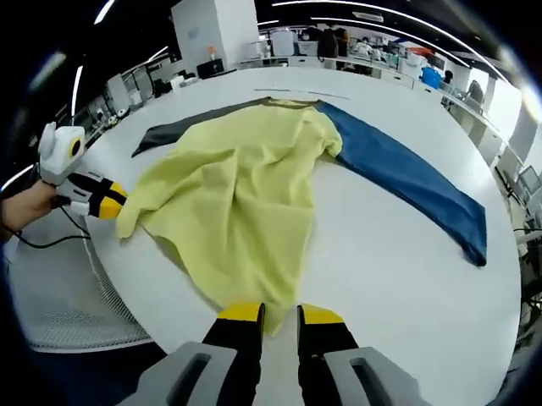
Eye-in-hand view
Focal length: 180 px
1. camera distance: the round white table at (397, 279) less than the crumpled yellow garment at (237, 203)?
yes
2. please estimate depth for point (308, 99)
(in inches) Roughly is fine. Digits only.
14
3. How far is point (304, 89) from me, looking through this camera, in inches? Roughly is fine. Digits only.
16
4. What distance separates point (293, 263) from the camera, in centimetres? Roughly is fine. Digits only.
13
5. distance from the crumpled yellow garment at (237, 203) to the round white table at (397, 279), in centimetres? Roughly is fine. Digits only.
16
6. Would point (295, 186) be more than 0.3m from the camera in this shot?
no
